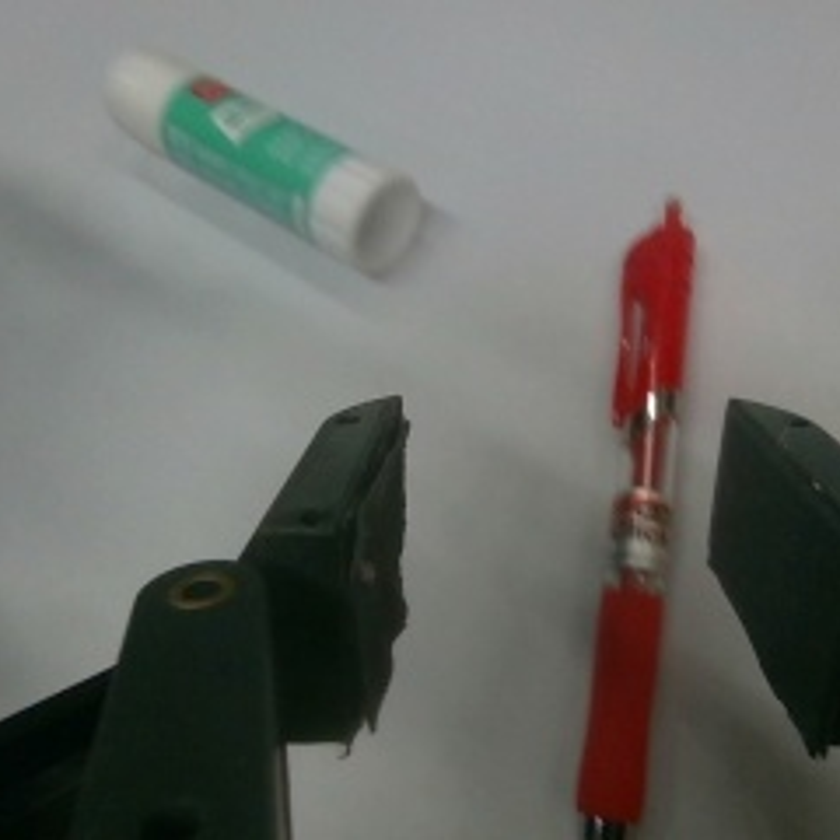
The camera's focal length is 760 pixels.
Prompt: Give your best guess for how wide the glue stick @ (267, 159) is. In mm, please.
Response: approximately 25 millimetres

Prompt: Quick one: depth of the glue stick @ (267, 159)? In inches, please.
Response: approximately 7.3 inches

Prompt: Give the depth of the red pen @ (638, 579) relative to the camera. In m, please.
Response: approximately 0.143 metres

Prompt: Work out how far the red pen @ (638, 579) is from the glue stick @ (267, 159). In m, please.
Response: approximately 0.131 metres

